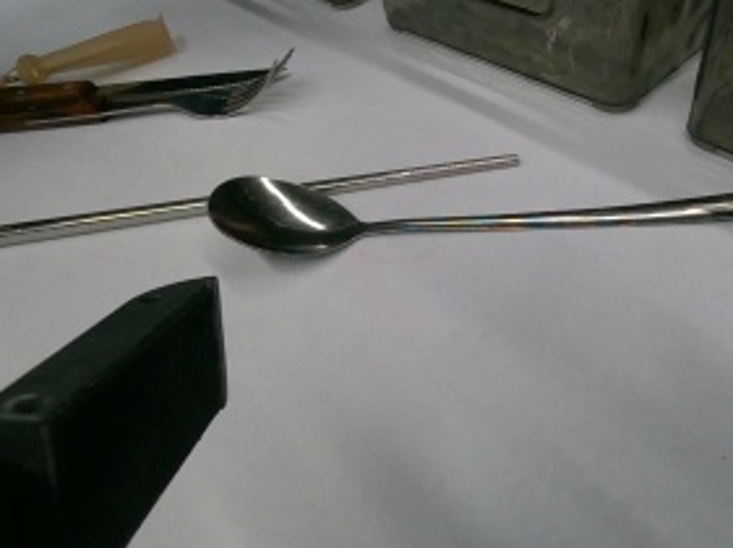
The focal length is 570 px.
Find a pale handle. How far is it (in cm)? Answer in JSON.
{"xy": [136, 43], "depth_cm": 31.5}
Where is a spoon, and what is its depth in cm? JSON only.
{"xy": [269, 212], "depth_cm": 19.2}
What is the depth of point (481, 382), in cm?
15.4
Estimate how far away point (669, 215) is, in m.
0.181
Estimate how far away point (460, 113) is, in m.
0.238
